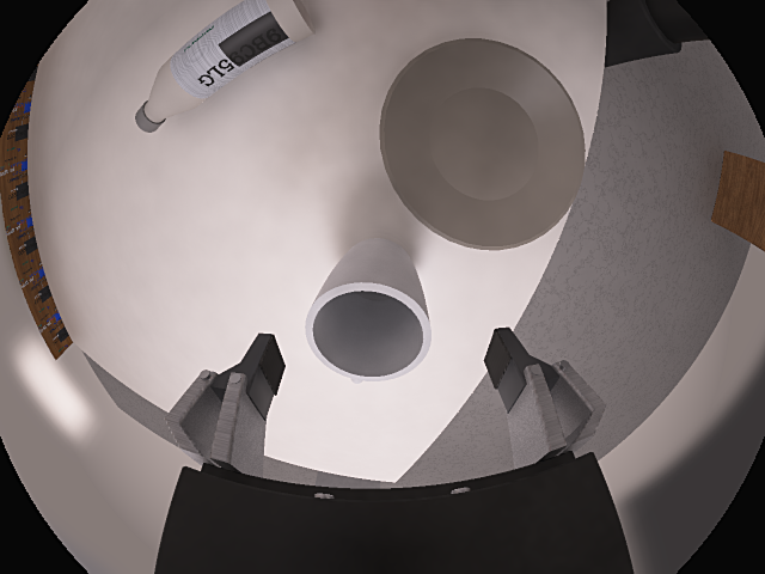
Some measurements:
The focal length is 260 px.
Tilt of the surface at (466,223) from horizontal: 33 deg
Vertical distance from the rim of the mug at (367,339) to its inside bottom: 3 inches
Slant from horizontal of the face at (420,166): 30 deg
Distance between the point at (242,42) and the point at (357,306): 9 inches
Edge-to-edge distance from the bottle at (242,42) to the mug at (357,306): 6 inches
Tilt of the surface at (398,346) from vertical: 1 deg
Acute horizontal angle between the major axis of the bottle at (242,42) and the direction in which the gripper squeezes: 18 deg
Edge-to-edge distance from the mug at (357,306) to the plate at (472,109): 1 inch
